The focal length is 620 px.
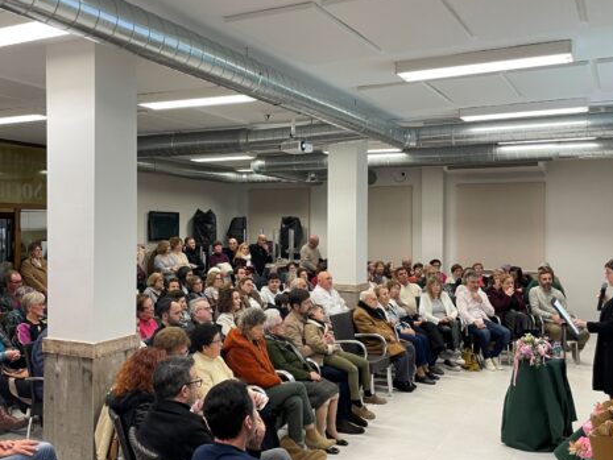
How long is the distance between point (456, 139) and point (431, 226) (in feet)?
14.0

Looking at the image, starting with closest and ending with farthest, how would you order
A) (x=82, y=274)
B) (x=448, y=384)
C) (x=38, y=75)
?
1. (x=82, y=274)
2. (x=38, y=75)
3. (x=448, y=384)

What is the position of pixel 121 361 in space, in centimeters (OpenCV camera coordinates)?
(-120, 85, 393)

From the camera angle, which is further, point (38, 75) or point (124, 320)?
point (38, 75)

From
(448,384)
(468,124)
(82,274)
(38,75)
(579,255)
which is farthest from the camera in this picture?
(579,255)

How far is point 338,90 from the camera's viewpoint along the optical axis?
6.02 m

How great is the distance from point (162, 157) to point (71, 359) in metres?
6.44

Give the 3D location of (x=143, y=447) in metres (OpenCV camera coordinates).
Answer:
(-0.72, 0.95, 2.66)

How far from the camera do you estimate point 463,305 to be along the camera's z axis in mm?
7464

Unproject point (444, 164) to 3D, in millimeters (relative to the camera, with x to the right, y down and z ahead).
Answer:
(2222, -1062, 10098)

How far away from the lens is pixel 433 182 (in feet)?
39.5

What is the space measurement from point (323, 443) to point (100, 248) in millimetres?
2107

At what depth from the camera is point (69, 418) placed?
375 centimetres

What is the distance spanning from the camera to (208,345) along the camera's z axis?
390 centimetres

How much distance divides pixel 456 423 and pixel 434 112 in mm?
3612

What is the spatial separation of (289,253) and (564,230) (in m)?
5.43

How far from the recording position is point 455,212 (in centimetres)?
1202

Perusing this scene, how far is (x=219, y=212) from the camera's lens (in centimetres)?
1397

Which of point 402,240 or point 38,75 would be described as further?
point 402,240

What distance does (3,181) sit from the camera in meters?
8.86

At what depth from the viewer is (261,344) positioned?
4431mm

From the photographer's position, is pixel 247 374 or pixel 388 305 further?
pixel 388 305

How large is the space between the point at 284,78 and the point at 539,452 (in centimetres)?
334
